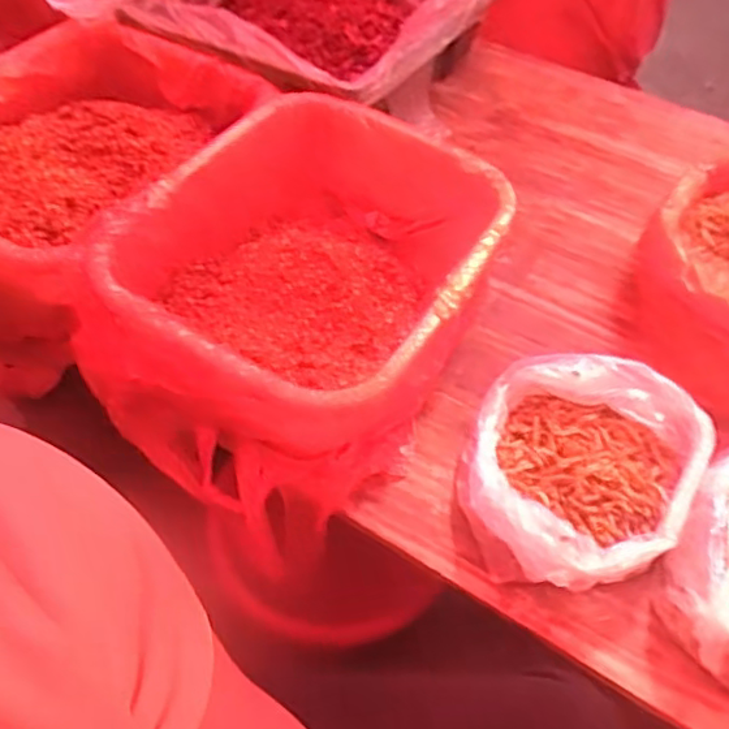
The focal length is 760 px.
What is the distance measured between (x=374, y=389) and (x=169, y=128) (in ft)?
1.615

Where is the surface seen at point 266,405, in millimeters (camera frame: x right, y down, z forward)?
(-80, 33, 620)

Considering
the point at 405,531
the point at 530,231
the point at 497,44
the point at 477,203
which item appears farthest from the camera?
the point at 497,44

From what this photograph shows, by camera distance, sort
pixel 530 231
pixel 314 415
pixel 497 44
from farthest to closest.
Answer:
pixel 497 44
pixel 530 231
pixel 314 415

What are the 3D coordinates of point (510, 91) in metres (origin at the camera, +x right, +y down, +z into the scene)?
(0.224, -0.417, 1.161)

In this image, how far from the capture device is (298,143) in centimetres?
84.5

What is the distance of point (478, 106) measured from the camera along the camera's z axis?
113.0 centimetres

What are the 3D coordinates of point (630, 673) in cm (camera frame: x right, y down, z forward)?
(21.5, 25.0, 61.4)

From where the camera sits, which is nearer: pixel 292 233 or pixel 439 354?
pixel 439 354

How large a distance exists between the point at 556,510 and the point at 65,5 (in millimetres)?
853

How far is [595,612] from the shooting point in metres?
0.643

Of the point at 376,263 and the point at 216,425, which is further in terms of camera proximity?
the point at 376,263

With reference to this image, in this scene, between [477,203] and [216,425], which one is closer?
[216,425]

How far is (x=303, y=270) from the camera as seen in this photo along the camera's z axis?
2.651 feet

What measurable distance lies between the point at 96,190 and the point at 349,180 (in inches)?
11.06

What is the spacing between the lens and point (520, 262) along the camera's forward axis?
3.020 feet

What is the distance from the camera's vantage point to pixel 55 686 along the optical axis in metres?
0.227

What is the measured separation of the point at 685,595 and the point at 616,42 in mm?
1048

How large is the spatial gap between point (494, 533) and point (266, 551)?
229mm

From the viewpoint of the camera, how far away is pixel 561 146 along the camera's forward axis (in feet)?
3.584

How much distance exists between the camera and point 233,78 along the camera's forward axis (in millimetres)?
931

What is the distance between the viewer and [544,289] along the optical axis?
896 millimetres

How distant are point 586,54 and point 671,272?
2.329 ft
